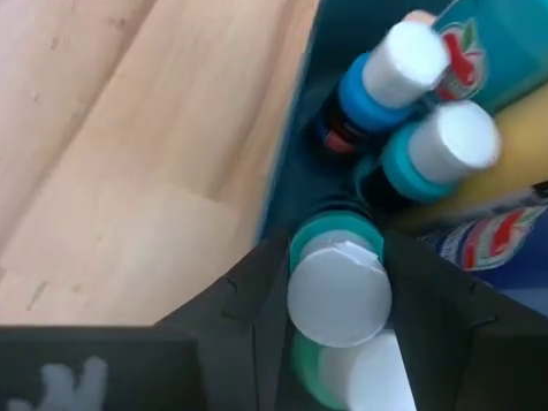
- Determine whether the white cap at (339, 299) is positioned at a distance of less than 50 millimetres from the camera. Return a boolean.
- False
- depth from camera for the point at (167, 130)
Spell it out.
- Two hundred eight millimetres
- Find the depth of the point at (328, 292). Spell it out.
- Ninety-four millimetres
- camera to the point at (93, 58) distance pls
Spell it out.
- Two hundred eight millimetres
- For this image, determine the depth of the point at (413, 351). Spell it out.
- Seventy-nine millimetres
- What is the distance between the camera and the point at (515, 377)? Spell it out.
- Forty-four millimetres
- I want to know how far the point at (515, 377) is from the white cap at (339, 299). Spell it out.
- Fifty-two millimetres
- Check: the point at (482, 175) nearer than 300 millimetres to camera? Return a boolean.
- True
